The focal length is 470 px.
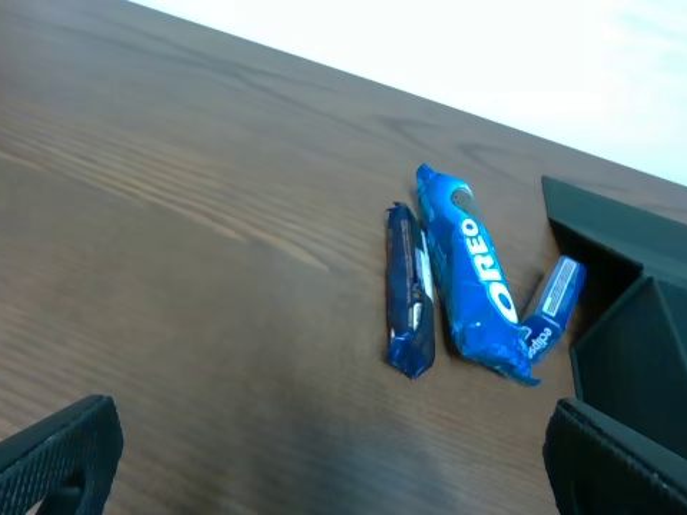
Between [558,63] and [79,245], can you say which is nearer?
[79,245]

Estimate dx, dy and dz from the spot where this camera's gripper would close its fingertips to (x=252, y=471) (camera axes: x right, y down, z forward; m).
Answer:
(-0.040, 0.067, 0.123)

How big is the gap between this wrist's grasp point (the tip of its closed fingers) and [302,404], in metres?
0.161

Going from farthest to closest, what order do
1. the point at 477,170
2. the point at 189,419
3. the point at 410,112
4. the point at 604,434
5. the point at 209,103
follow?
the point at 410,112 > the point at 477,170 > the point at 209,103 > the point at 189,419 > the point at 604,434

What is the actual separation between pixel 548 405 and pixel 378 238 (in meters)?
0.164

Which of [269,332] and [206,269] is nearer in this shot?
[269,332]

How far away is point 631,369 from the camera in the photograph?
261mm

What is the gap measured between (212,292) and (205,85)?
0.922 ft

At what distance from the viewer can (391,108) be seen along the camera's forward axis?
1.775 ft

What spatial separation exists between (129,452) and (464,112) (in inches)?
20.55

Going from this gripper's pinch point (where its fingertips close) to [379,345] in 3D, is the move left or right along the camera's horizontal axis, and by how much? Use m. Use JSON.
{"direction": "right", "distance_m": 0.026}

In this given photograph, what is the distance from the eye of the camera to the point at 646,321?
0.864ft

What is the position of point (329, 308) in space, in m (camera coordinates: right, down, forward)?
(-0.009, 0.033, 0.302)

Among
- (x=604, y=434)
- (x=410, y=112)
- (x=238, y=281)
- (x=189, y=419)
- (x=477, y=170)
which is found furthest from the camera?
(x=410, y=112)

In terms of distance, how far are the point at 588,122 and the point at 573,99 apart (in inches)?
1.42

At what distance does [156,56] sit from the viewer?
494 mm

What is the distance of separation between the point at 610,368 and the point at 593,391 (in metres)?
0.019

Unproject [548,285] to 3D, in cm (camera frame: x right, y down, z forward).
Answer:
(13.6, 1.9, 31.2)

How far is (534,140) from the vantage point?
57.0 cm

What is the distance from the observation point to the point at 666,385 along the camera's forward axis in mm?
230

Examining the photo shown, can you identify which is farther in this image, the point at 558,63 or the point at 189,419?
the point at 558,63

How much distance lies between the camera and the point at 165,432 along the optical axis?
22.0 cm

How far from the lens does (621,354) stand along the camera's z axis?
274mm

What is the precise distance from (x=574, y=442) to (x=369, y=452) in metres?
0.168

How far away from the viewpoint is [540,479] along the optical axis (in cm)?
25.1

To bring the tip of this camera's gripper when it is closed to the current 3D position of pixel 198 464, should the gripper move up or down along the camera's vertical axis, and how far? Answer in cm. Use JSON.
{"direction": "down", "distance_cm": 6.3}

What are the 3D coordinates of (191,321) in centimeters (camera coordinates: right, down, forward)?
(-8.9, 3.7, 26.9)
